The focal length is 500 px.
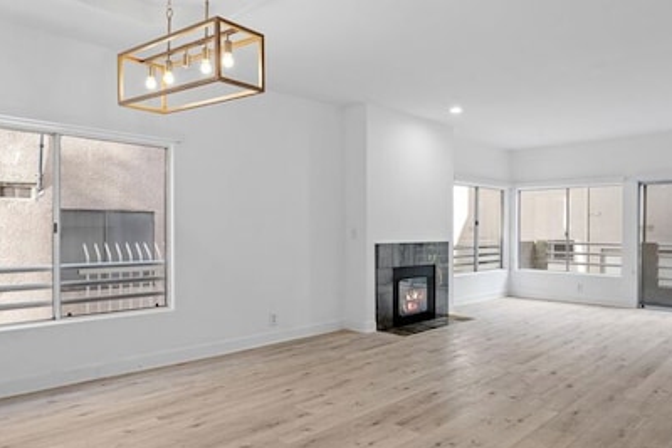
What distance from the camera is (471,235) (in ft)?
28.7

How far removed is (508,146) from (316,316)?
5177mm

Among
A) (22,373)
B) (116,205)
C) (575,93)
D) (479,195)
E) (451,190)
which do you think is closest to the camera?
(22,373)

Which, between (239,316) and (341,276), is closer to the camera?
(239,316)

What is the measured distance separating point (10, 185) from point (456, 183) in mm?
6288

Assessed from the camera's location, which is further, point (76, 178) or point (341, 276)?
point (341, 276)

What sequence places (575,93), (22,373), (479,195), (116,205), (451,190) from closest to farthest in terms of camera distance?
(22,373) < (116,205) < (575,93) < (451,190) < (479,195)

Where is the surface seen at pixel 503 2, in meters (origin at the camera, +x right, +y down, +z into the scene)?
(1.14, -1.51, 3.33)

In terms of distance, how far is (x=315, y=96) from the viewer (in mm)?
5878

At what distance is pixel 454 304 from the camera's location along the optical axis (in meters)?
8.12

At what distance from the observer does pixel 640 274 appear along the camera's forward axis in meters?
7.81

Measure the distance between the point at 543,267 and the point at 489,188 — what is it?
1.82 metres

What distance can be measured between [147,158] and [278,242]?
165cm

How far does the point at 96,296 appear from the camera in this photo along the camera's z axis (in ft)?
14.7

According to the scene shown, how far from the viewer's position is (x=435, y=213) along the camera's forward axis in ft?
23.3

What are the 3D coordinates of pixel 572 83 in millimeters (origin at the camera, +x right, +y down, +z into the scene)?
(2484, -1481, 5104)

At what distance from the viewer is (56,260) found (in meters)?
4.26

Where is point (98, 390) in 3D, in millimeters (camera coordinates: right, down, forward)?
(-1868, 1314, 4020)

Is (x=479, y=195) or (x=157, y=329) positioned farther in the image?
(x=479, y=195)

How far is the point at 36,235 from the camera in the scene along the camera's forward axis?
4.18 metres

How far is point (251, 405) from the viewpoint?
3.65 m

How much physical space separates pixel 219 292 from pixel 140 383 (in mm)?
1200

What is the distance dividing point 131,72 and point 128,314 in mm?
2150
